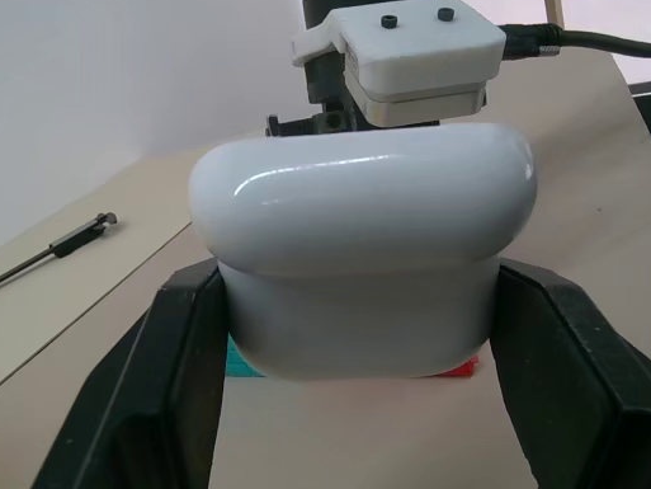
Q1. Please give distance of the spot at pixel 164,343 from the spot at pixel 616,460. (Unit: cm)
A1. 6.1 cm

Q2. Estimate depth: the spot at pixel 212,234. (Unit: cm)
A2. Its depth is about 7.5 cm.

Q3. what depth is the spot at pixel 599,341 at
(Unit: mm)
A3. I'd say 68 mm.

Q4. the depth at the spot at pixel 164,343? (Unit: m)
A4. Approximately 0.068 m.

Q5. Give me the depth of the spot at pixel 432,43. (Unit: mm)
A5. Approximately 136 mm.

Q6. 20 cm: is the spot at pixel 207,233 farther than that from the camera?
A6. No

